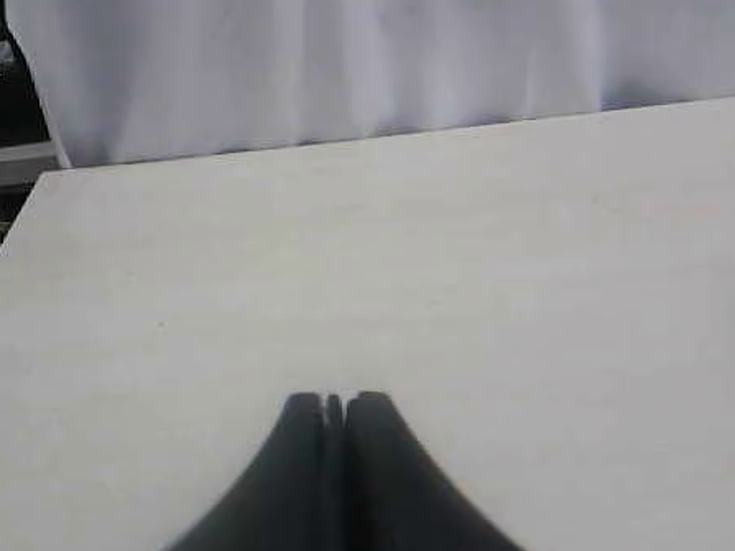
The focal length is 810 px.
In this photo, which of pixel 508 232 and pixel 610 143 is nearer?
pixel 508 232

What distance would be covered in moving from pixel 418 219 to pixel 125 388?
0.752 ft

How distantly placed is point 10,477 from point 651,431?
0.982 ft

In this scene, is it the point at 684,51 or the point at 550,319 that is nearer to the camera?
the point at 550,319

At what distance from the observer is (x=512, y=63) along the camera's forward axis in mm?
654

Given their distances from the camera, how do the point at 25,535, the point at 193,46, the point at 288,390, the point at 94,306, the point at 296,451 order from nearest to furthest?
the point at 296,451 → the point at 25,535 → the point at 288,390 → the point at 94,306 → the point at 193,46

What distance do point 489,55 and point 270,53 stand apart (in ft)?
0.57

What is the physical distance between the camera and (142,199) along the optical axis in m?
0.62

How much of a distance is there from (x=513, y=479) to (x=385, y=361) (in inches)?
4.03

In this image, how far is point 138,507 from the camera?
0.36 meters

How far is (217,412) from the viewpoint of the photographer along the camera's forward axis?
0.41 m

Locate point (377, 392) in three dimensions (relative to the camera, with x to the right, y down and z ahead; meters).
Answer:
(0.005, 0.059, 0.410)

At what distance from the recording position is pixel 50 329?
483mm

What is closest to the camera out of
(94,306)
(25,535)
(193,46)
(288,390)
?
(25,535)

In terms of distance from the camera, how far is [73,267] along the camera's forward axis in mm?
542

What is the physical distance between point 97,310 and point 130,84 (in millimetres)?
227

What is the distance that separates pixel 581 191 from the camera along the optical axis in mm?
570

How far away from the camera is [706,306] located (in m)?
0.45

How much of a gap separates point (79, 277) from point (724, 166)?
451 millimetres

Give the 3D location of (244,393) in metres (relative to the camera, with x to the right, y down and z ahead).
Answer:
(-0.064, 0.061, 0.418)

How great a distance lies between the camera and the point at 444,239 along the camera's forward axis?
0.53 metres

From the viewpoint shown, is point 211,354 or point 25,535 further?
point 211,354

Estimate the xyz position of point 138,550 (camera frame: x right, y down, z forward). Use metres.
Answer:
(-0.096, 0.116, 0.341)
